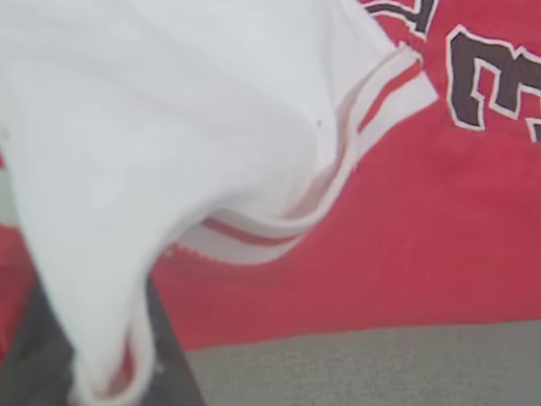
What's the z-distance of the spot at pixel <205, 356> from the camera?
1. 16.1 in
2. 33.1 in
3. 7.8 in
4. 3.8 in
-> 3
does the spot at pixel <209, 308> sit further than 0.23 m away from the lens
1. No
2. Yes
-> 1
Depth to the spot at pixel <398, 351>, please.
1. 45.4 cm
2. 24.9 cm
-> 2
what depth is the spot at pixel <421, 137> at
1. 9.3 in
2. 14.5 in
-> 1
